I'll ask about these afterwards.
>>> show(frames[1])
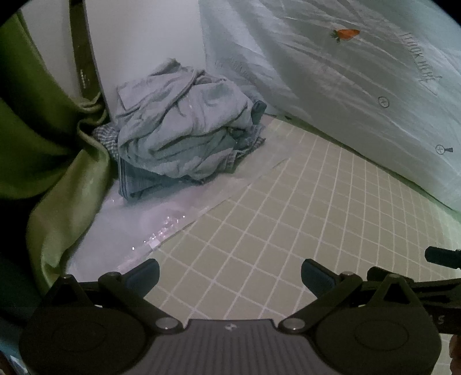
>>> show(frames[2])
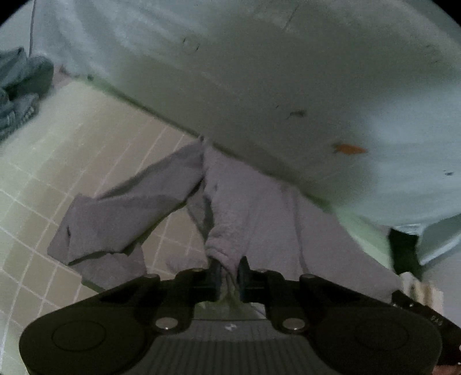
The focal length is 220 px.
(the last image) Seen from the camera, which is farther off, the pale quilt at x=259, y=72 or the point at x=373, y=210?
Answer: the point at x=373, y=210
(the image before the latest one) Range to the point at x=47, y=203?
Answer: approx. 0.259 meters
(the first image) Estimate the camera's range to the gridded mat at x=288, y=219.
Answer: approx. 0.343 meters
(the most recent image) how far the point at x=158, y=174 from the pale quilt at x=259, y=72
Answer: approx. 0.216 meters
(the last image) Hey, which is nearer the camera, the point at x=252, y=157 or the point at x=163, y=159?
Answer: the point at x=163, y=159
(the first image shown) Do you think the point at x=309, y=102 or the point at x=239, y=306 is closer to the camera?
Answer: the point at x=239, y=306
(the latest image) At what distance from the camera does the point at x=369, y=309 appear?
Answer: approx. 0.060 meters
